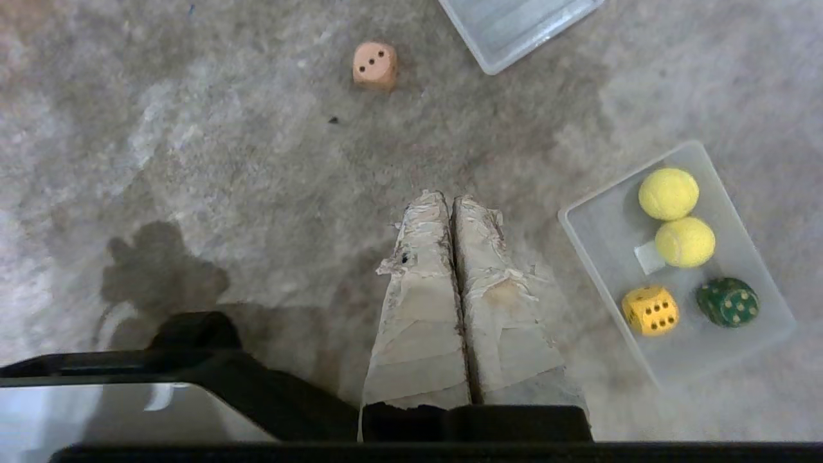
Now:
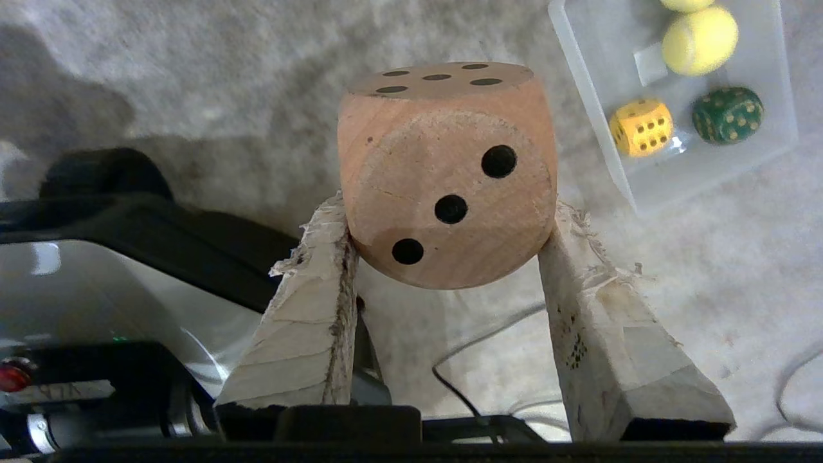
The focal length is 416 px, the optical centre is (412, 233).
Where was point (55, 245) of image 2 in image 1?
[170, 387]
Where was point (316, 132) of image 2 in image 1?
[369, 306]
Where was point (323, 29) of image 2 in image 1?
[383, 227]
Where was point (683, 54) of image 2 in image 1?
[673, 250]
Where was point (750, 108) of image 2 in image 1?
[744, 295]
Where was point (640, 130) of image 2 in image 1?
[648, 311]
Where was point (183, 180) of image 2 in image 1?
[255, 341]
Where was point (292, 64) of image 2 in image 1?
[357, 252]
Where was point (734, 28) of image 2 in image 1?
[710, 232]
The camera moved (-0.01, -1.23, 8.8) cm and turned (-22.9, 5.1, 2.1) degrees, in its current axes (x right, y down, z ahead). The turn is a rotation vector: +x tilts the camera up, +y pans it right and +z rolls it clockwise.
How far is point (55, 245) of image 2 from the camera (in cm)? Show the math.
In image 1: (170, 387)
Lens distortion: small
Corrected for the turn = (170, 387) rotated by (22.9, -5.1, -2.1) degrees = (139, 227)
Shift in x = 139 − 55 = 84 px
Pixels from centre = 139 − 412 = -273 px
Depth = (focal length × move right − pixels from centre × move ahead) ÷ shift = (416 × (-0.01) − (-273) × 8.8) ÷ 84 = (-4.16 − (-2402.4)) ÷ 84 = 2398.24 ÷ 84 = 28.6 cm
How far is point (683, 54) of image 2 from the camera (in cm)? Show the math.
In image 1: (673, 250)
Lens distortion: small
Corrected for the turn = (673, 250) rotated by (22.9, -5.1, -2.1) degrees = (637, 71)
Shift in x = 637 − 683 = -46 px
Pixels from centre = 637 − 412 = 225 px
Depth = (focal length × move right − pixels from centre × move ahead) ÷ shift = (416 × (-0.01) − 225 × 8.8) ÷ (-46) = (-4.16 − 1980) ÷ (-46) = -1984.16 ÷ (-46) = 43.1 cm
